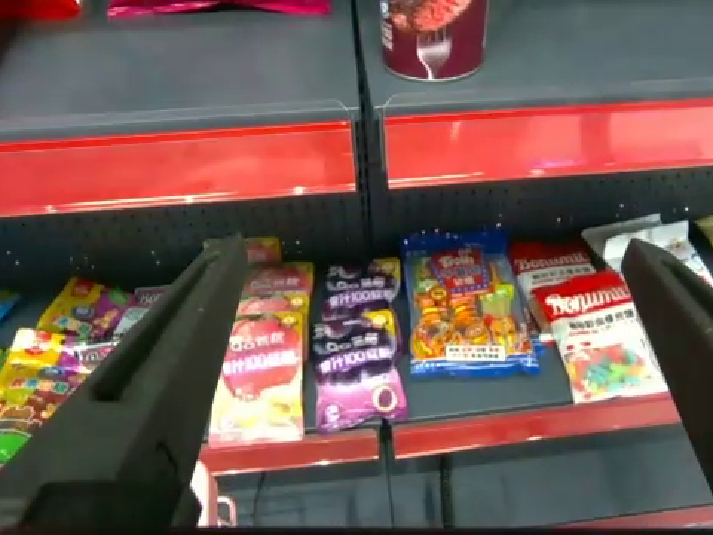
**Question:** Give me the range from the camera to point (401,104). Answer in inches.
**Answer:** ~10.3 inches

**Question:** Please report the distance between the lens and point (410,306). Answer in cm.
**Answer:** ~63.2 centimetres

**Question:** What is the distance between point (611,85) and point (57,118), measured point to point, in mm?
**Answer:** ~308 millimetres

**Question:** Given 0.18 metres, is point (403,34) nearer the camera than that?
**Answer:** no

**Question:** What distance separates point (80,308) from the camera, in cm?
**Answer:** ~71.3 centimetres

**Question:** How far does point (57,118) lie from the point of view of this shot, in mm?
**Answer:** ~278 millimetres

